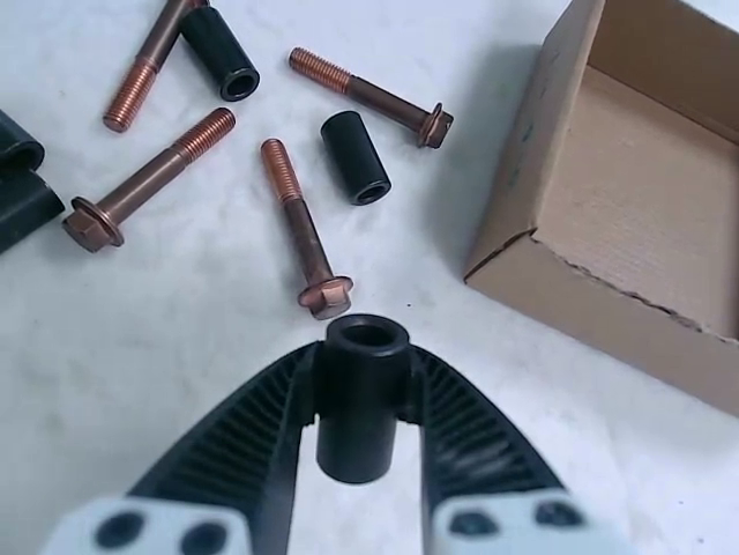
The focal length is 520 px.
[request] In which direction, left or right, would the outer sleeve @ (219, 53) travel across the frame if it were brought toward the middle? Answer in JSON.
[reply] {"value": "right"}
[request] Which side of the free sleeve @ (357, 156), right or left, should a spoon go if it must sit between the free sleeve @ (357, 156) and the long bolt @ (144, 179) in the picture? Answer in JSON.
[reply] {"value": "left"}
[request] If the image is given a quarter turn clockwise, would the outer bolt @ (151, 58) end up below or above the free sleeve @ (357, 156)? Answer in JSON.
[reply] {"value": "above"}
[request] Which way does the outer bolt @ (151, 58) slide in the picture if it's pulled away from the loose bolt @ (301, 231), right or left? Answer in JSON.
[reply] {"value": "left"}
[request] Rotate the picture so its right edge becomes the top. Is the long bolt @ (144, 179) now below or above the loose bolt @ (301, 231)? Answer in JSON.
[reply] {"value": "below"}
